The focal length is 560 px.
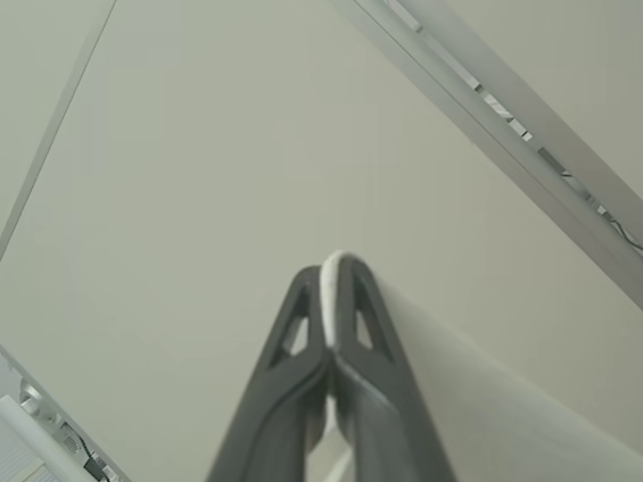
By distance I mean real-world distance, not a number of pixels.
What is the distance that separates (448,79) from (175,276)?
19.12 inches

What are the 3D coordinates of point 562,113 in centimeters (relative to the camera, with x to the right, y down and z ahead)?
(23.4, -12.4, 53.6)

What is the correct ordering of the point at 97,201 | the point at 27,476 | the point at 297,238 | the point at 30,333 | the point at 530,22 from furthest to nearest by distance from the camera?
the point at 27,476 > the point at 30,333 > the point at 97,201 > the point at 297,238 > the point at 530,22

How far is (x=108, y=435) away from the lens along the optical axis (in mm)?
1069

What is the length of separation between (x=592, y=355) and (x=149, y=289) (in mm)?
606

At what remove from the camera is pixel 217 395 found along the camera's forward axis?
35.08 inches

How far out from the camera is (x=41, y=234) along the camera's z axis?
0.920 meters

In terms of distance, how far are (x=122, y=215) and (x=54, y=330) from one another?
324mm

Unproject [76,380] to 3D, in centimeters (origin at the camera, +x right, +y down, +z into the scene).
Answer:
(-44.0, 25.0, 104.3)

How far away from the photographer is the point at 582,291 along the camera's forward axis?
0.595 meters

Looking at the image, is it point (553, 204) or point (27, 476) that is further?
point (27, 476)

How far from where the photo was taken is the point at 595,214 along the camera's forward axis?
56.1 cm

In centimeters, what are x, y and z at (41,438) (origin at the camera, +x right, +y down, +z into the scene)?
(-54.7, 38.4, 113.9)

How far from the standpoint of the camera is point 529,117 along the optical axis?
55.2 cm

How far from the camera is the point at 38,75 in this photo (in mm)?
752

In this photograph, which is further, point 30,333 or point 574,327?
point 30,333

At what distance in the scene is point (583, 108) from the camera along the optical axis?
0.526 meters

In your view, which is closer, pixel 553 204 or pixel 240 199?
pixel 553 204

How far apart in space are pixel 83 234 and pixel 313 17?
51.5 centimetres

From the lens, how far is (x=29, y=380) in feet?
3.623

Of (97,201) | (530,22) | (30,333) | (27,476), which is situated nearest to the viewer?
(530,22)

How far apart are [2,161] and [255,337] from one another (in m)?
0.470

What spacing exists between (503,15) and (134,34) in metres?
0.445
